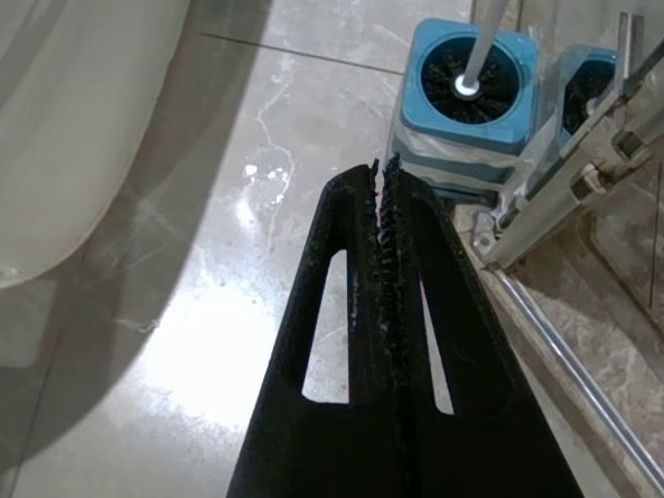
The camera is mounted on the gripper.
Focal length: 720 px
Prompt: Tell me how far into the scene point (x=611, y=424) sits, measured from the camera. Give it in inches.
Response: 25.0 inches.

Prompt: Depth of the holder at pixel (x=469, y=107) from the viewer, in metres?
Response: Estimated at 0.573 metres.

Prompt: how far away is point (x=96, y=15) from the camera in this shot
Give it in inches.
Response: It's roughly 23.5 inches from the lens.

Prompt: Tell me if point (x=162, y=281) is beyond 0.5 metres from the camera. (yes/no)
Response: Yes.

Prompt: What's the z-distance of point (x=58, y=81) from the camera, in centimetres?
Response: I'd say 55.0 centimetres.

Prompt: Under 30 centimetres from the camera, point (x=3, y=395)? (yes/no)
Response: No.

